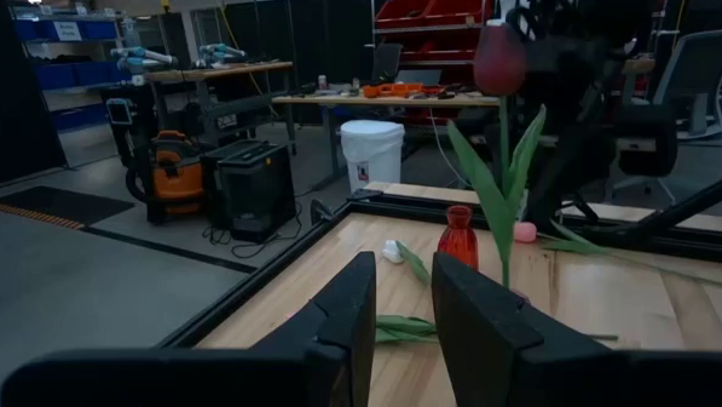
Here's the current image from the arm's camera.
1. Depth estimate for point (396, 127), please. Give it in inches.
102.4 inches.
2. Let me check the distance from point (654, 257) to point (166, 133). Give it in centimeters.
304.4 centimeters.
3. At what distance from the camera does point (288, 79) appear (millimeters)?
3878 millimeters.
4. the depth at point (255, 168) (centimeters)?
239.3 centimeters.
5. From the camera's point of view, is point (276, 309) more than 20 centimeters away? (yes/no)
Yes.
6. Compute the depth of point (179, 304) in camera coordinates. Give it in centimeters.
197.5 centimeters.
